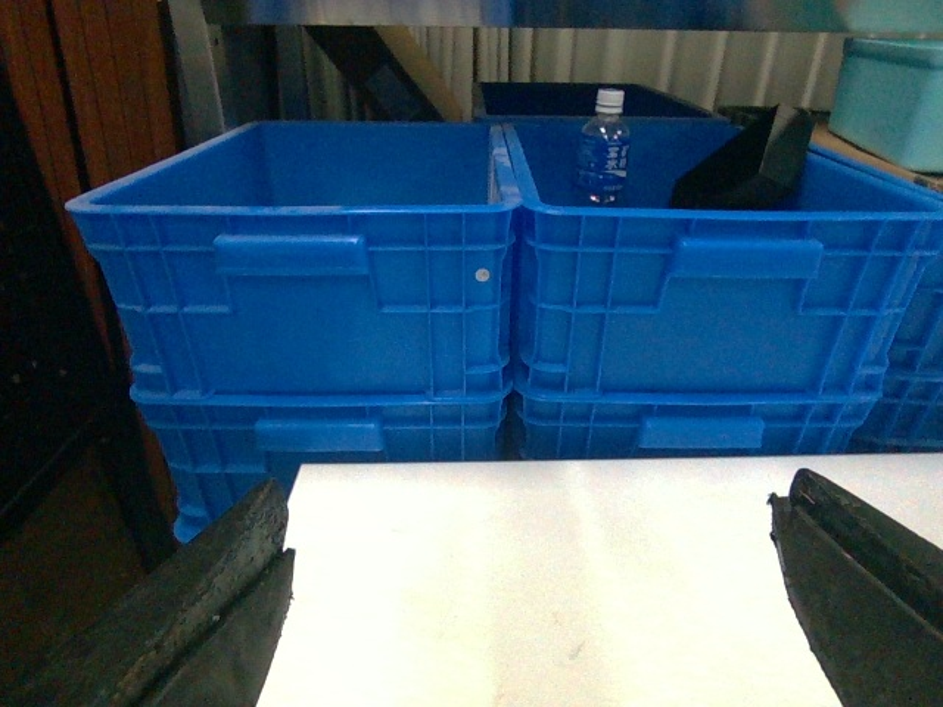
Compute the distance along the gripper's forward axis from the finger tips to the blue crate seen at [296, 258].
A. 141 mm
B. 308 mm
B
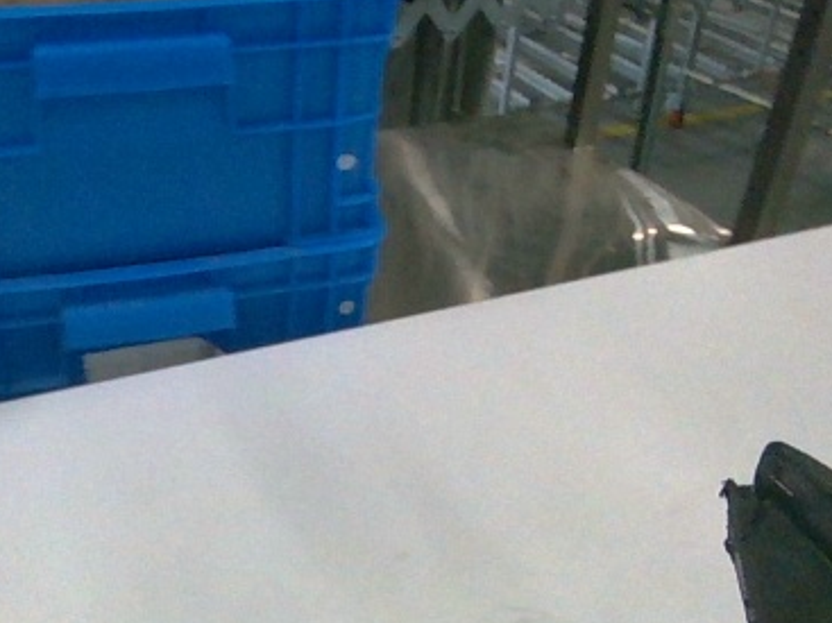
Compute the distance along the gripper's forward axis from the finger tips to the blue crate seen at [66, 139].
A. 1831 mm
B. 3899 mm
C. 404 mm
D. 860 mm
C
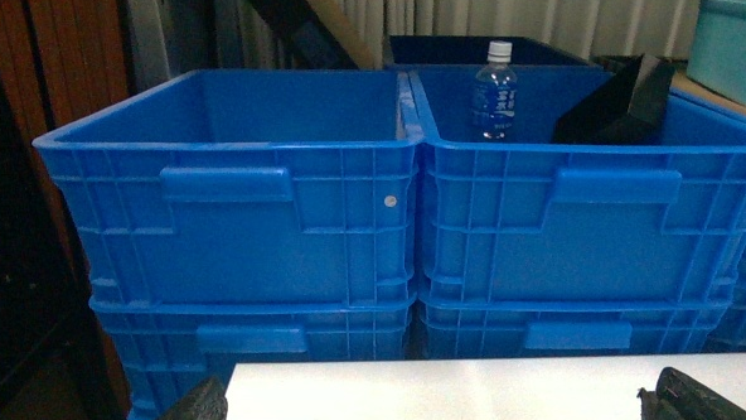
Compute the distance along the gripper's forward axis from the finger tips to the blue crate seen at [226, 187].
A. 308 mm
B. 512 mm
A
